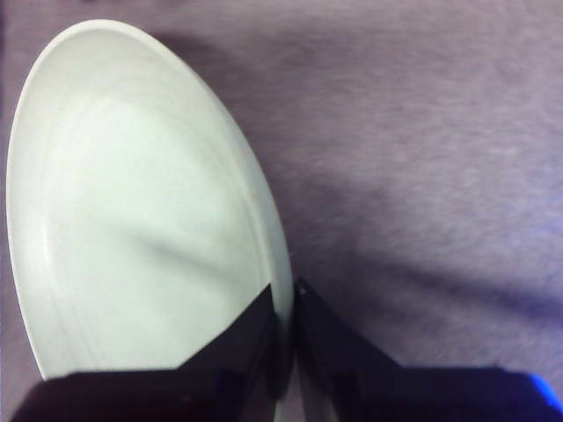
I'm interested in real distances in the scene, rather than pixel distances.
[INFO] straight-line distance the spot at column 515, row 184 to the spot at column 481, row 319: 5 cm
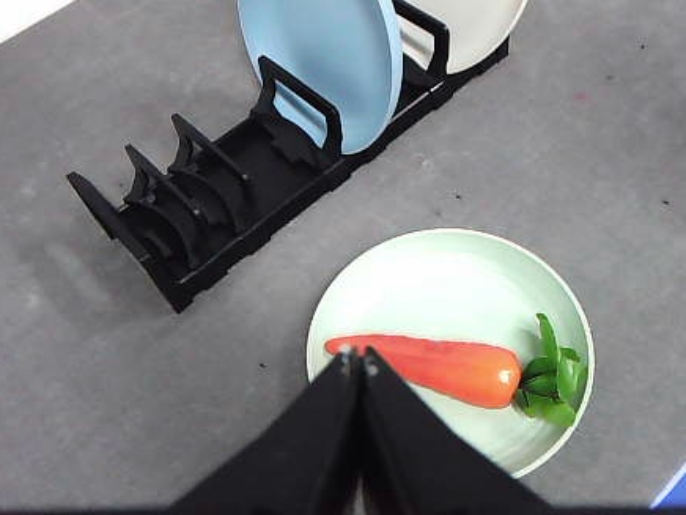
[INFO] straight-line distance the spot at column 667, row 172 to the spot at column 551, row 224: 11 cm
